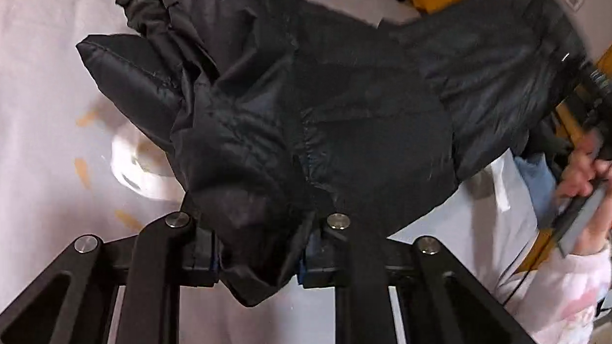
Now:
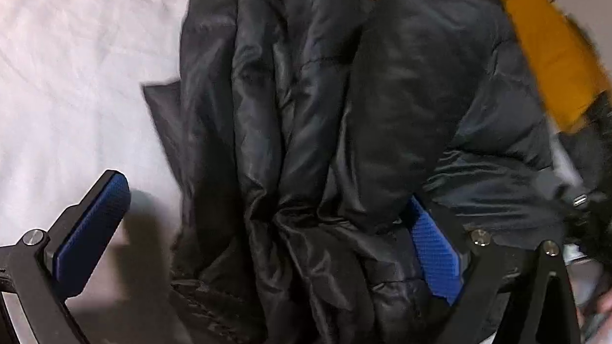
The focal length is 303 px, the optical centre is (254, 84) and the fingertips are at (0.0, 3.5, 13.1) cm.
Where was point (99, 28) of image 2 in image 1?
[5, 7]
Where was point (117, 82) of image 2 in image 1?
[16, 47]
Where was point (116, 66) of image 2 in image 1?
[16, 36]
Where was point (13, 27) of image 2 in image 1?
out of view
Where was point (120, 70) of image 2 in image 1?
[18, 39]
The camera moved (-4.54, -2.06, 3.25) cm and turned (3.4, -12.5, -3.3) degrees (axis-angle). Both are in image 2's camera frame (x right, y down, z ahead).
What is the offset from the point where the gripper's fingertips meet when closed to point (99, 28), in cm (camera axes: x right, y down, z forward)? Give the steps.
In image 1: (5, 7)
Lens distortion: too large to triangulate
Estimated depth ≈ 16.5 cm
Right of the camera ≈ -9.5 cm
Down from the camera ≈ -3.4 cm
From the fingertips = (right, down, depth) - fingertips = (-9.5, -3.4, 16.5) - (0.0, 3.5, 13.1) = (-9.5, -6.9, 3.4) cm
Between the fingers? no
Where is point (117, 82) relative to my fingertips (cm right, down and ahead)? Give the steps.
In image 1: (16, 47)
Lens distortion: too large to triangulate
Estimated depth ≈ 14.9 cm
Right of the camera ≈ -7.3 cm
Down from the camera ≈ -0.1 cm
From the fingertips = (right, down, depth) - fingertips = (-7.3, -0.1, 14.9) - (0.0, 3.5, 13.1) = (-7.3, -3.6, 1.8) cm
Between the fingers? no
